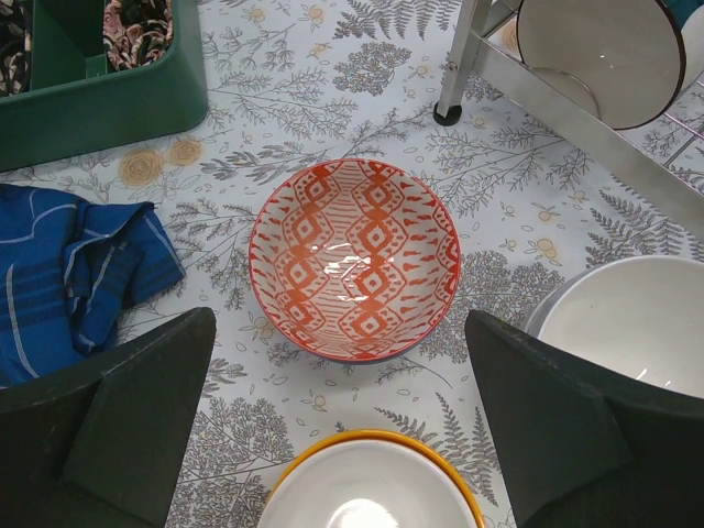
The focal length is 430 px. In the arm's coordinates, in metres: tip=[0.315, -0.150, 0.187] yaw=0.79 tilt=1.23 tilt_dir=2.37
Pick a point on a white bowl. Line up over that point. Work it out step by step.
White bowl: pixel (629, 316)
Going straight down, the gripper lands at: (347, 356)
Offset right in the image ≈ 0.171 m
Offset up in the image ≈ 0.029 m
Image right, in the arm's axes = (cos(yaw), sin(yaw)) = (cos(0.79), sin(0.79)) = (0.704, 0.710)
Image up, in the arm's axes = (-sin(yaw), cos(yaw)) = (-0.710, 0.704)
Move = offset right × image right + offset up × image up = 0.171 × (0.704, 0.710) + 0.029 × (-0.710, 0.704) = (0.100, 0.142) m
Goal = tip + move = (0.315, -0.150) + (0.100, 0.142) = (0.415, -0.008) m
Length of the move = √(0.100² + 0.142²) = 0.174 m
Lined up before the move (within 0.02 m)? 0.174 ≥ 0.02, so no
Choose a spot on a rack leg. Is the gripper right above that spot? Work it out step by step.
Rack leg: pixel (451, 118)
Going straight down, the gripper lands at: (347, 356)
Offset right in the image ≈ 0.084 m
Offset up in the image ≈ 0.205 m
Image right, in the arm's axes = (cos(yaw), sin(yaw)) = (cos(0.79), sin(0.79)) = (0.704, 0.710)
Image up, in the arm's axes = (-sin(yaw), cos(yaw)) = (-0.710, 0.704)
Move = offset right × image right + offset up × image up = 0.084 × (0.704, 0.710) + 0.205 × (-0.710, 0.704) = (-0.086, 0.204) m
Goal = tip + move = (0.315, -0.150) + (-0.086, 0.204) = (0.229, 0.054) m
Length of the move = √((-0.086)² + 0.204²) = 0.221 m
Lined up (within 0.02 m)? 0.221 ≥ 0.02, so no
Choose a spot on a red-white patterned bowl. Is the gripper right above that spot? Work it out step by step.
Red-white patterned bowl: pixel (355, 255)
Going straight down, the gripper lands at: (347, 356)
Offset right in the image ≈ 0.005 m
Offset up in the image ≈ 0.072 m
Image right, in the arm's axes = (cos(yaw), sin(yaw)) = (cos(0.79), sin(0.79)) = (0.704, 0.710)
Image up, in the arm's axes = (-sin(yaw), cos(yaw)) = (-0.710, 0.704)
Move = offset right × image right + offset up × image up = 0.005 × (0.704, 0.710) + 0.072 × (-0.710, 0.704) = (-0.048, 0.054) m
Goal = tip + move = (0.315, -0.150) + (-0.048, 0.054) = (0.267, -0.096) m
Length of the move = √((-0.048)² + 0.054²) = 0.072 m
Lined up (within 0.02 m)? 0.072 ≥ 0.02, so no
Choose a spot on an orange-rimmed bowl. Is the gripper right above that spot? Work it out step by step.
Orange-rimmed bowl: pixel (367, 477)
Going straight down, the gripper lands at: (347, 356)
Offset right in the image ≈ 0.011 m
Offset up in the image ≈ -0.064 m
Image right, in the arm's axes = (cos(yaw), sin(yaw)) = (cos(0.79), sin(0.79)) = (0.704, 0.710)
Image up, in the arm's axes = (-sin(yaw), cos(yaw)) = (-0.710, 0.704)
Move = offset right × image right + offset up × image up = 0.011 × (0.704, 0.710) + (-0.064) × (-0.710, 0.704) = (0.053, -0.037) m
Goal = tip + move = (0.315, -0.150) + (0.053, -0.037) = (0.368, -0.187) m
Length of the move = √(0.053² + (-0.037)²) = 0.065 m
Lined up (within 0.02 m)? 0.065 ≥ 0.02, so no
